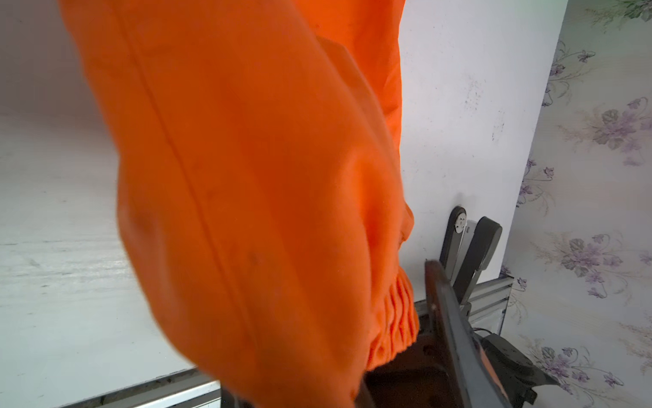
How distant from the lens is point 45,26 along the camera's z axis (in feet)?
0.44

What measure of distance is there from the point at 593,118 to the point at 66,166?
2.626 ft

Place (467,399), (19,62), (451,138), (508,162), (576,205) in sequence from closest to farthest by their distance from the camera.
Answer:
(467,399), (19,62), (451,138), (508,162), (576,205)

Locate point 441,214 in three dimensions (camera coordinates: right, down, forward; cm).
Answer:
(16.0, 1.4, 40.6)

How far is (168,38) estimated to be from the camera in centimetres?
6.2

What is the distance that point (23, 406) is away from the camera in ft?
0.52

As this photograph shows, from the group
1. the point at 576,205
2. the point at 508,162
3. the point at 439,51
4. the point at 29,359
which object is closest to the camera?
the point at 29,359

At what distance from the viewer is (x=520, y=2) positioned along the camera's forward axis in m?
0.42

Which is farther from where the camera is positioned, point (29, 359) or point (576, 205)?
point (576, 205)

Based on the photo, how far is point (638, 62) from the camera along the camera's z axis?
0.54 meters

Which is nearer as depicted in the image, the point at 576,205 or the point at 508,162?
the point at 508,162

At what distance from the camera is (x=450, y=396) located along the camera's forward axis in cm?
9.3

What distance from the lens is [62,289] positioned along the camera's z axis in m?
0.16

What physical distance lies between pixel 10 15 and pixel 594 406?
0.92 m

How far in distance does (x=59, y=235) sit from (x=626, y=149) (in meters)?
0.81

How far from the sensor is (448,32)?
328 mm

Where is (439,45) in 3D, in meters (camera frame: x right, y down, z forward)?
(0.126, -0.164, 0.324)

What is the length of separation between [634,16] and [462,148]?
0.47 meters

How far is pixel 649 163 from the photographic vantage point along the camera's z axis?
52.4cm

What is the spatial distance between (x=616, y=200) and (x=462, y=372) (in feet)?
2.27

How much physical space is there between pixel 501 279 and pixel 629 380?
0.25 metres

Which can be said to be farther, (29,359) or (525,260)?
(525,260)

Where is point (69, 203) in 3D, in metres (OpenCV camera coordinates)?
(-0.139, 0.000, 0.153)
